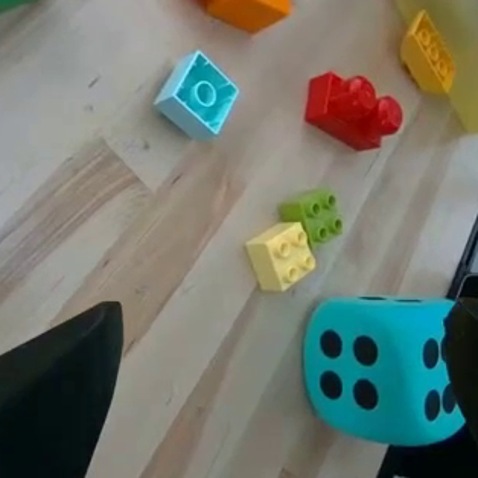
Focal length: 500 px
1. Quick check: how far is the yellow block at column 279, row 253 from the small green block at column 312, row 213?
0.037 meters.
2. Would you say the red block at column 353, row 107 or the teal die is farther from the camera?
The red block.
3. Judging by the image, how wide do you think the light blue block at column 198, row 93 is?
0.037 meters.
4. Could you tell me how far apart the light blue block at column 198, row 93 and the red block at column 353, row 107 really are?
0.111 meters.
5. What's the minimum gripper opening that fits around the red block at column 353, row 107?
0.045 meters.
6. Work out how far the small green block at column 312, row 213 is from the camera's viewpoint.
0.303 meters.
